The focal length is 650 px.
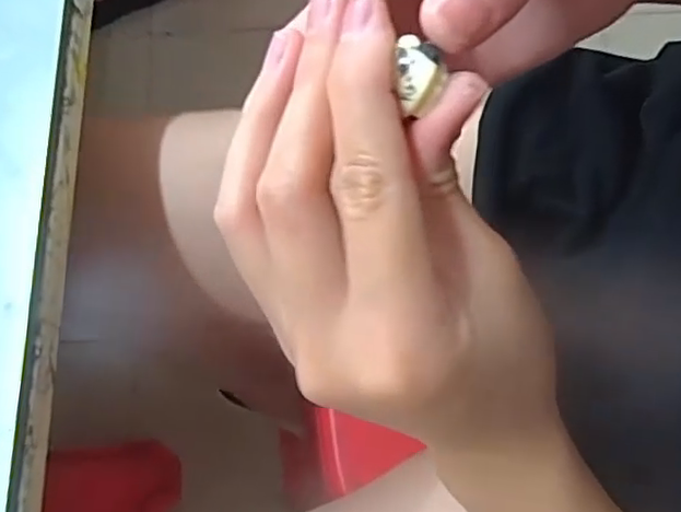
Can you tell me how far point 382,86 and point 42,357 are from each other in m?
0.189

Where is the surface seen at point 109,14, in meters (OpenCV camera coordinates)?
(-0.404, -0.417, 1.135)

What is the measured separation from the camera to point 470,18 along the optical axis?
0.150 meters

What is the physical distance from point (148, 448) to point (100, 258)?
281mm

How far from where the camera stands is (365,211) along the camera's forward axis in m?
0.145

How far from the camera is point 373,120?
0.469ft

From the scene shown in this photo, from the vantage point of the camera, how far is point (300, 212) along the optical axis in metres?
0.148

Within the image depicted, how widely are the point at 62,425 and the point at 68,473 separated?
387mm

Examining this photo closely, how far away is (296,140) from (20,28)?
21.1cm

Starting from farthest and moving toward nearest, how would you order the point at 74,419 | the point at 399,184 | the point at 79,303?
the point at 74,419 → the point at 79,303 → the point at 399,184

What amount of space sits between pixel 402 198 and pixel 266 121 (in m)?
0.041

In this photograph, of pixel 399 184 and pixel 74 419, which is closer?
pixel 399 184

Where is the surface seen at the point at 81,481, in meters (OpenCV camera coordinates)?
(-0.313, 0.272, 0.736)

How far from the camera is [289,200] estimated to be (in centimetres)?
14.8

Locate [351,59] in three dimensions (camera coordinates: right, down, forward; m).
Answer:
(0.002, -0.041, 0.142)

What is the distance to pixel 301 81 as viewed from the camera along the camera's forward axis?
153 mm

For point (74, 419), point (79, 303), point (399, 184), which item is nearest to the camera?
point (399, 184)

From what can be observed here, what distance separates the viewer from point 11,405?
0.238 metres

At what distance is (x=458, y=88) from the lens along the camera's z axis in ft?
0.485

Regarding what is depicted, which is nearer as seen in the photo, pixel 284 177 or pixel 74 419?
pixel 284 177

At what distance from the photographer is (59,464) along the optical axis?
74.5 centimetres

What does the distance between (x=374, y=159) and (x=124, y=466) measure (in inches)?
31.01

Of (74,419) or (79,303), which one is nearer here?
(79,303)
